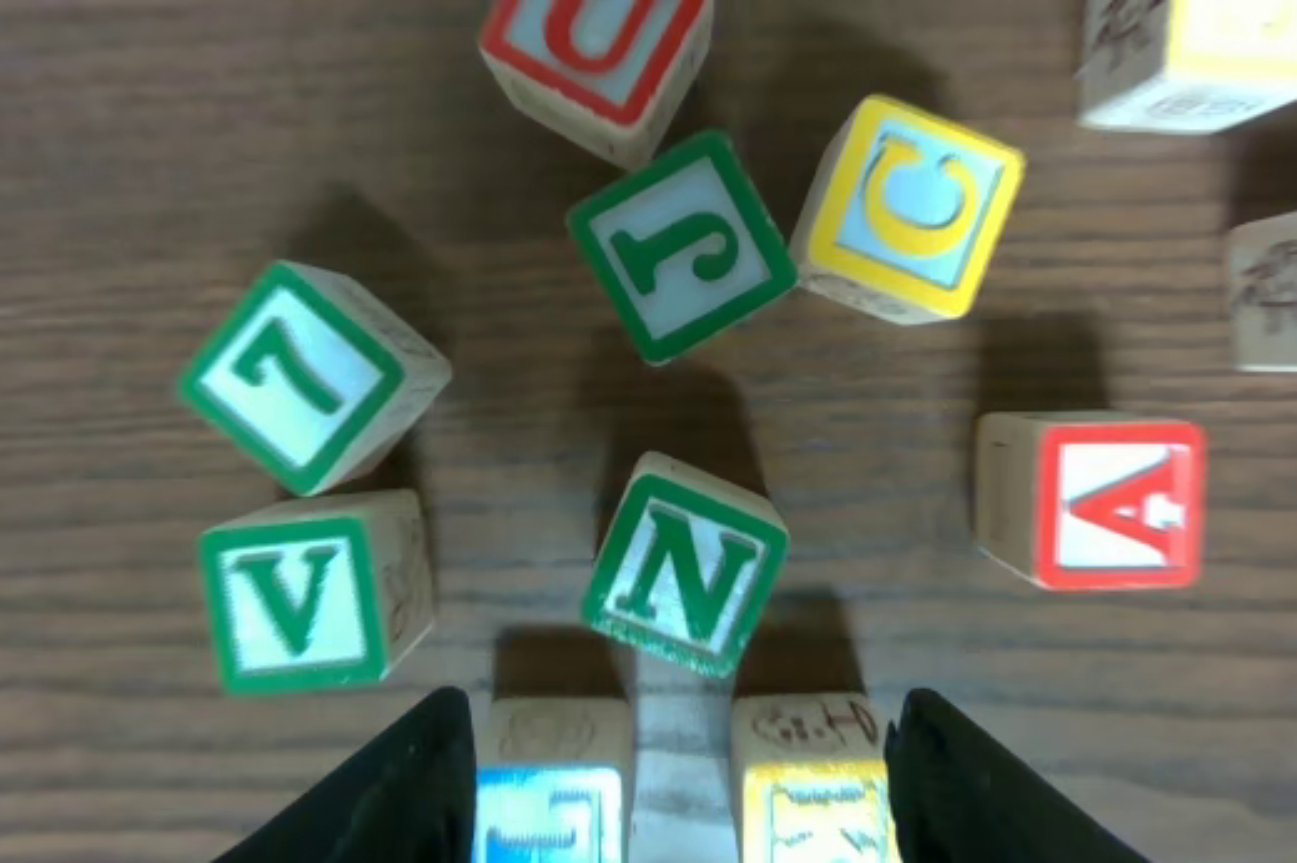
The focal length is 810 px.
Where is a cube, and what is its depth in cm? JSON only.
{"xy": [1088, 475], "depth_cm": 14.1}
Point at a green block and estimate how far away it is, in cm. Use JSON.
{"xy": [697, 539], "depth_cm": 14.1}
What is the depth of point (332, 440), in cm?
13.9
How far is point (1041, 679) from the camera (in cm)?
17.6
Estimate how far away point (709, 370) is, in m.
0.169
